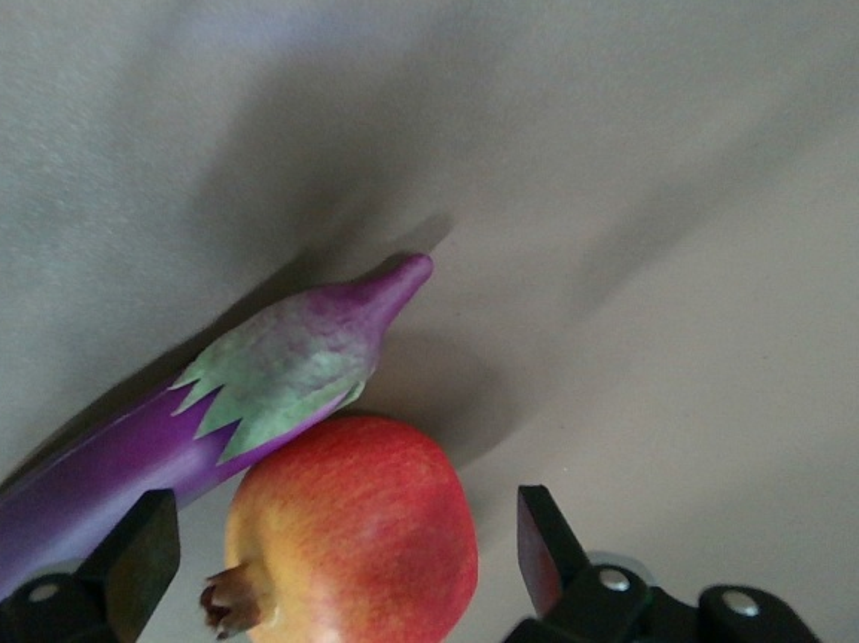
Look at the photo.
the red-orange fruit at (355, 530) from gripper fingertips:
1 centimetre
